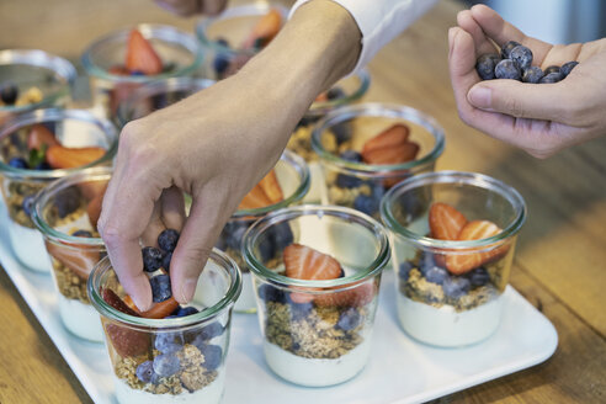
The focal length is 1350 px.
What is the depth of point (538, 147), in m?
0.778
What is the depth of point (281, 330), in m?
0.796
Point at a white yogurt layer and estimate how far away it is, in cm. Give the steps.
Pixel: (317, 366)
Edges: (269, 365), (365, 365)
Apparent size = 365 − 269 = 96 px
Real size ≈ 5.7 cm
Depth = focal length × real size ÷ apparent size = 1350 × 5.7 ÷ 96 = 80.2 cm
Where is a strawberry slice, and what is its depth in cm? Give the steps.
Pixel: (474, 258)
Edges: (451, 272), (495, 224)
Apparent size = √((495 − 451)² + (272 − 224)²) = 65 px
Real size ≈ 3.9 cm
Depth = focal length × real size ÷ apparent size = 1350 × 3.9 ÷ 65 = 81.0 cm
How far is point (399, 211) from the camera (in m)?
0.864
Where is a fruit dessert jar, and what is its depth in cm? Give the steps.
Pixel: (315, 306)
Edges: (314, 386), (320, 206)
Apparent size = √((320 − 314)² + (386 − 206)²) = 180 px
Real size ≈ 10.6 cm
Depth = focal length × real size ÷ apparent size = 1350 × 10.6 ÷ 180 = 79.5 cm
